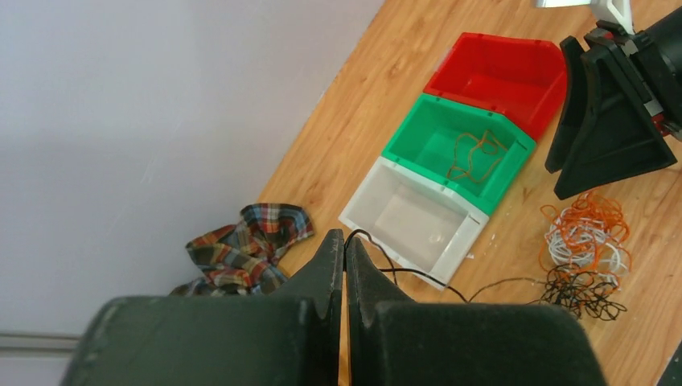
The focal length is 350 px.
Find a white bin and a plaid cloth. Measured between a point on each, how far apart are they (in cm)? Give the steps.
White bin: pixel (420, 220), depth ≈ 55.3 cm
Plaid cloth: pixel (237, 252), depth ≈ 69.1 cm
Gap across the image ≈ 34.2 cm
Depth gap = 69.1 − 55.3 = 13.8 cm
Distance = √(gap across the image² + depth gap²) = √(34.2² + 13.8²) = 36.9 cm
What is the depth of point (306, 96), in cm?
78.0
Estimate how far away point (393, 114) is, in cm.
66.9
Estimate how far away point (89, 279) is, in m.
0.619
